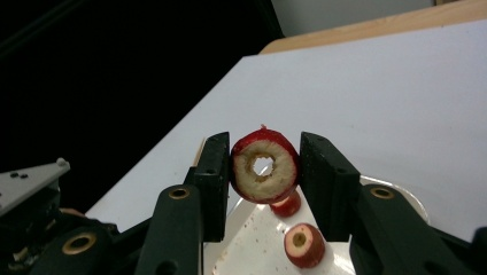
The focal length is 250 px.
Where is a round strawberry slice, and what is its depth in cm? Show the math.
Position in the image: (264, 188)
Endpoints: (232, 164), (298, 164)
Apparent span = 298 - 232 = 66 px
Physical span: about 2.2 cm
Depth = focal length * physical span / apparent span = 250 * 2.2 / 66 = 8.3 cm
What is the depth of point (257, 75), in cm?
49.7
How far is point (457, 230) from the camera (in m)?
0.155
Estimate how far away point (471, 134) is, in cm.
19.1
